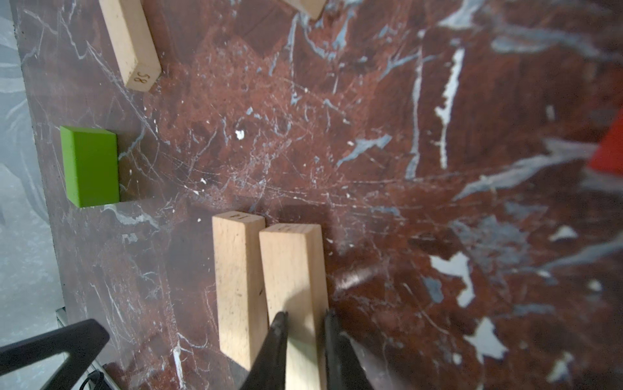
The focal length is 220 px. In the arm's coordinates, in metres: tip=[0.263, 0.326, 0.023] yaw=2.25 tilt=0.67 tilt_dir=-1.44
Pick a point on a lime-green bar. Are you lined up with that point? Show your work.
Lime-green bar: pixel (89, 145)
Spot straight below the gripper: (300, 322)
Gap right in the picture ~ -0.202 m
Gap up in the picture ~ 0.078 m
Picture right, in the arm's axes = (cos(yaw), sin(yaw)) = (cos(2.25), sin(2.25)) = (-0.628, 0.778)
Picture up, in the arm's axes = (-sin(yaw), cos(yaw)) = (-0.778, -0.628)
Move = gap right * picture right + gap up * picture up = -0.202 * (-0.628, 0.778) + 0.078 * (-0.778, -0.628) = (0.066, -0.206) m
New position = tip + move = (0.263, 0.326) + (0.066, -0.206) = (0.329, 0.120) m
Distance to move = sqrt(0.066**2 + (-0.206)**2) = 0.216 m
Lined up (within 0.02 m)? 0.216 >= 0.02, so no
